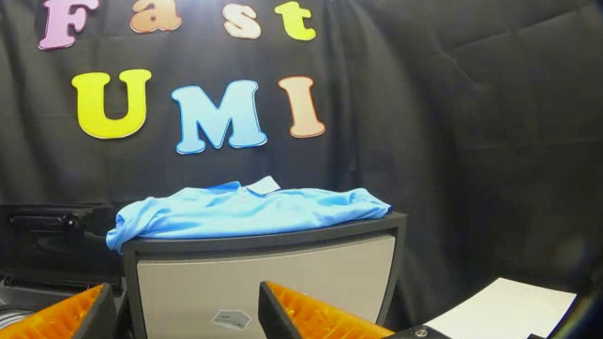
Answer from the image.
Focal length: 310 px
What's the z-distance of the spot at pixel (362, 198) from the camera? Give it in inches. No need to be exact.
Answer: It's roughly 18 inches from the lens.
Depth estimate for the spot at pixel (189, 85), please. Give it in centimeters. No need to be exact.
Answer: It's about 111 centimeters away.
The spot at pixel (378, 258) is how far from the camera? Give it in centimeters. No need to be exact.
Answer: Depth: 43 centimeters.
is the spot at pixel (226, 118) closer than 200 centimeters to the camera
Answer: yes
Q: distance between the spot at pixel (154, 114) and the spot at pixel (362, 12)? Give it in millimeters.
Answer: Looks like 1042 millimeters.
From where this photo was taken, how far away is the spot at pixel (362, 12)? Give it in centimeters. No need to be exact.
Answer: It's 120 centimeters away.
